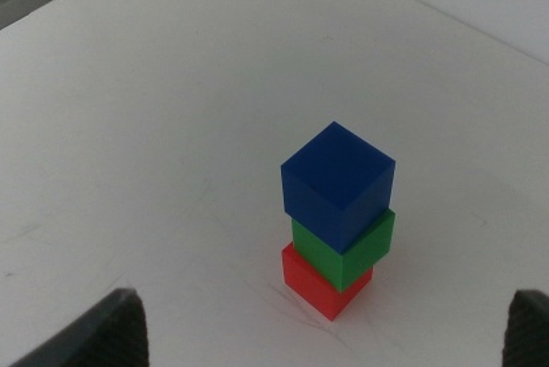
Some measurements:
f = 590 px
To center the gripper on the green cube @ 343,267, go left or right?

right

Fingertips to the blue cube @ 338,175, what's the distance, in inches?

~8.9 in

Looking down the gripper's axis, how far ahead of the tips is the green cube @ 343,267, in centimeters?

~23.6 cm

